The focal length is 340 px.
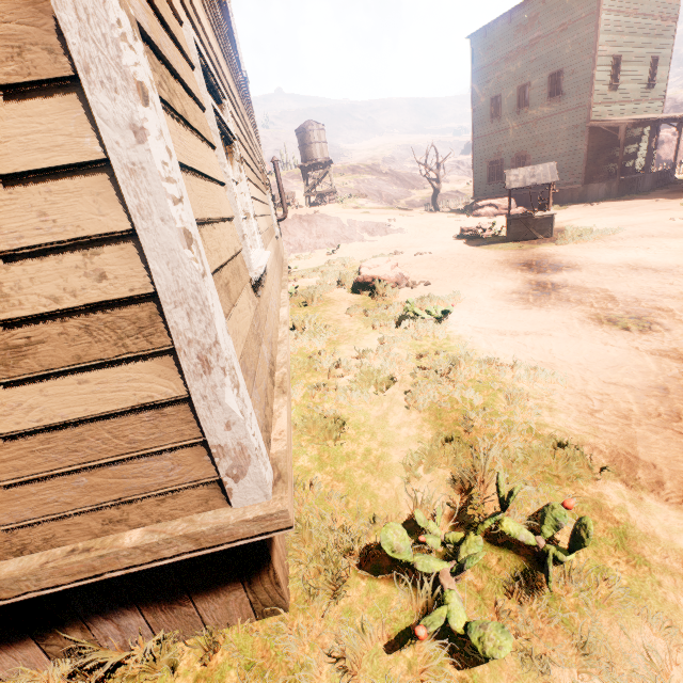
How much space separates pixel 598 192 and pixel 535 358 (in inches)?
829

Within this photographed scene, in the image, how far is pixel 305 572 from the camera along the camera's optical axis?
2.27 m

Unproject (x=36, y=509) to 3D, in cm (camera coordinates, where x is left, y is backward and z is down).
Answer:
(130, -146, 72)

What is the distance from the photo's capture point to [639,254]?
8.04 m

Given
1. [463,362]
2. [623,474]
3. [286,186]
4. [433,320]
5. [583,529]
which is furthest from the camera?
[286,186]

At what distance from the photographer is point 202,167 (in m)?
1.69

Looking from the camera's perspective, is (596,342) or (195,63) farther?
(596,342)

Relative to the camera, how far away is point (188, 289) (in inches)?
48.0

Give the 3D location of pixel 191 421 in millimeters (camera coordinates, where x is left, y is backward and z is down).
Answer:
(625, -1424, 331)

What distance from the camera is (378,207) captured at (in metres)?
30.4

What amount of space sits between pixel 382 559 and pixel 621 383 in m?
3.22

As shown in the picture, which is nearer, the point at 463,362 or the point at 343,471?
the point at 343,471

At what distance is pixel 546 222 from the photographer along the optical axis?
11633mm

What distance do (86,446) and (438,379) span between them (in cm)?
360

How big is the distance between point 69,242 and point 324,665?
2318 mm

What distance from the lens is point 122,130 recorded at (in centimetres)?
103

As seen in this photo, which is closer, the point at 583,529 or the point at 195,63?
the point at 583,529

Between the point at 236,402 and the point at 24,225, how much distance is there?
912 mm

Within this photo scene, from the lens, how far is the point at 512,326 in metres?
5.49

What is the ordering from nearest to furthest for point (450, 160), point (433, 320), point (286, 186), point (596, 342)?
point (596, 342), point (433, 320), point (286, 186), point (450, 160)

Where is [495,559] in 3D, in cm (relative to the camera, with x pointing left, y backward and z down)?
(-99, -219, 140)

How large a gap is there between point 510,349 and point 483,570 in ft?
10.8

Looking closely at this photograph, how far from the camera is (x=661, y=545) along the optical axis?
6.88 feet
